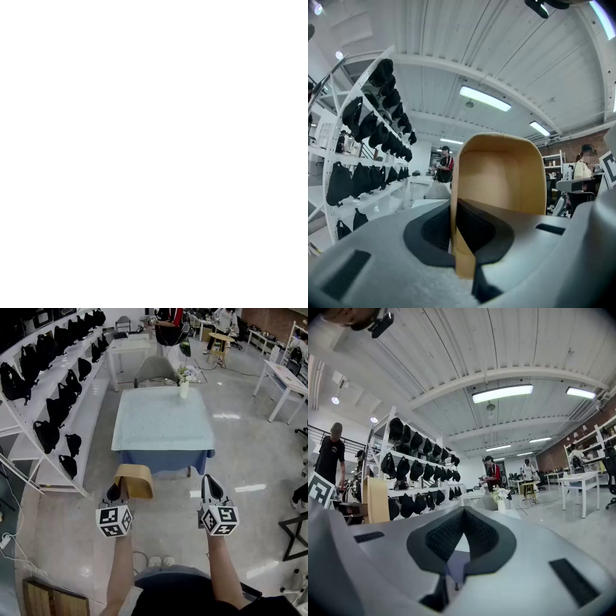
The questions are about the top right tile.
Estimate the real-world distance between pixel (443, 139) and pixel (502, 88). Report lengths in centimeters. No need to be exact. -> It comes to 315 cm.
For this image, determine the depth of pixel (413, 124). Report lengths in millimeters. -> It's roughly 3533 mm from the lens.
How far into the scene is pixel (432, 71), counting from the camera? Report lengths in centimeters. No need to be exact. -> 136 cm, roughly.
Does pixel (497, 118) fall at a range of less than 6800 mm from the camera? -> yes
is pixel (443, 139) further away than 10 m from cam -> no
